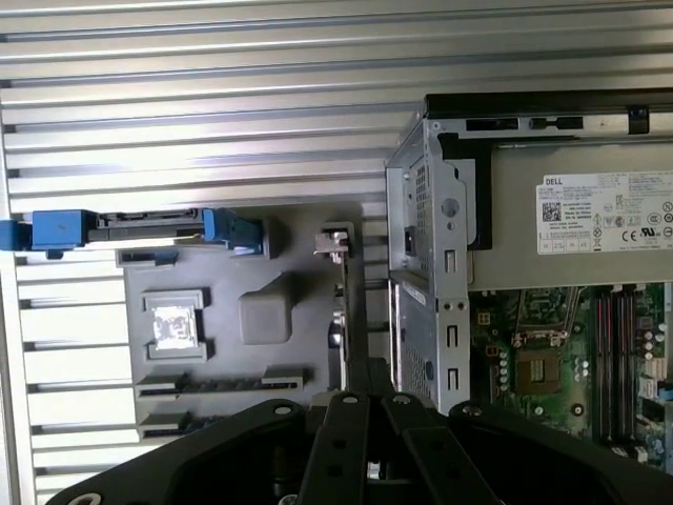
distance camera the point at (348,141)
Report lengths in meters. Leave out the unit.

0.374

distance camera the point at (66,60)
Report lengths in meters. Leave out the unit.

0.370

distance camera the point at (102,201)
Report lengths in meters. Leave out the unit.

0.376

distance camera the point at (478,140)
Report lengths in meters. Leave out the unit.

0.209

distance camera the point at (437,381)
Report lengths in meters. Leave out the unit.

0.212

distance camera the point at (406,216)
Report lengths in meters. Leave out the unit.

0.352

